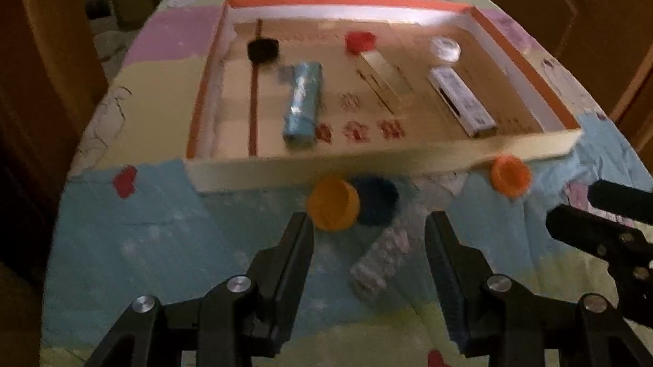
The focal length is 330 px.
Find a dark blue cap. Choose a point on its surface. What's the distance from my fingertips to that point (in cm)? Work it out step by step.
Where the fingertips would meet: at (371, 221), depth ~ 13.1 cm
Dark blue cap: at (376, 199), depth ~ 19.0 cm
Ahead = object depth - fingertip depth = 19.0 - 13.1 = 5.9 cm
Right of the fingertips ~ 0.3 cm
Down from the fingertips ~ 0.2 cm
Total distance = sqrt(ahead**2 + right**2 + down**2) = sqrt(5.9**2 + 0.3**2 + 0.2**2) = 5.9 cm
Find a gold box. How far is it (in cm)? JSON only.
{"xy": [384, 76], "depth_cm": 27.0}
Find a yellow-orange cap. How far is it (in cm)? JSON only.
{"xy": [334, 203], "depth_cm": 18.2}
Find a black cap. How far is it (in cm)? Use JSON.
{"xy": [263, 49], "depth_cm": 27.4}
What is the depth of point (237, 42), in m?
0.301
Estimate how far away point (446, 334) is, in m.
0.150
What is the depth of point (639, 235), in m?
0.102
